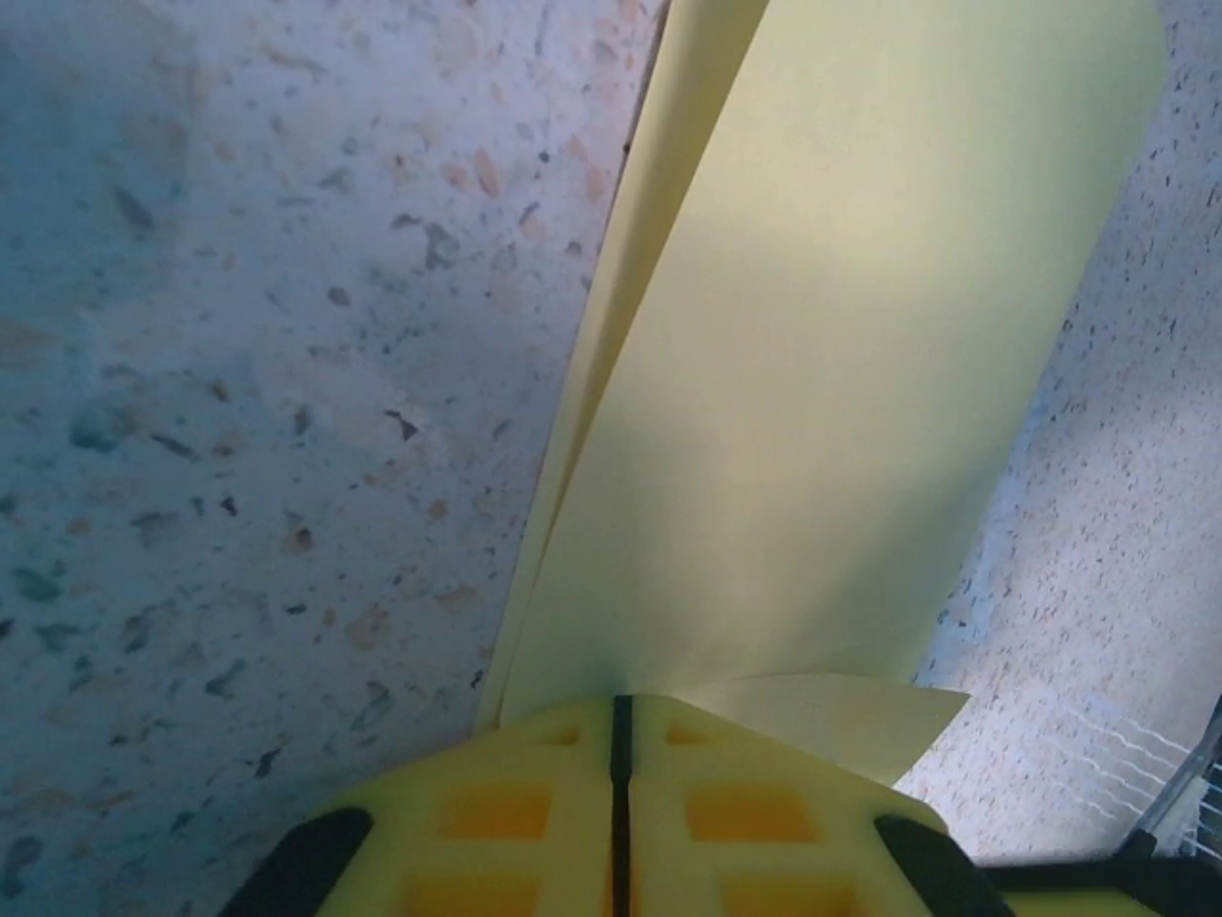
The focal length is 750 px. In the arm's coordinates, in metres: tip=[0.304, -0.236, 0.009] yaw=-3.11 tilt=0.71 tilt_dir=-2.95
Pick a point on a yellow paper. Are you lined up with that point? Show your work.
Yellow paper: pixel (913, 167)
Where the gripper would land if lowered vertically: (612, 723)
Gap right in the image ≈ 0.048 m
Gap up in the image ≈ 0.067 m
Image right, in the arm's axes = (cos(yaw), sin(yaw)) = (cos(-3.11), sin(-3.11)) = (-1.000, -0.032)
Image up, in the arm's axes = (-sin(yaw), cos(yaw)) = (0.032, -1.000)
Move = gap right × image right + gap up × image up = 0.048 × (-1.000, -0.032) + 0.067 × (0.032, -1.000) = (-0.046, -0.069) m
Target = tip + move = (0.304, -0.236) + (-0.046, -0.069) = (0.258, -0.305) m
Length of the move = √((-0.046)² + (-0.069)²) = 0.083 m
Lined up (within 0.02 m)? 0.083 ≥ 0.02, so no
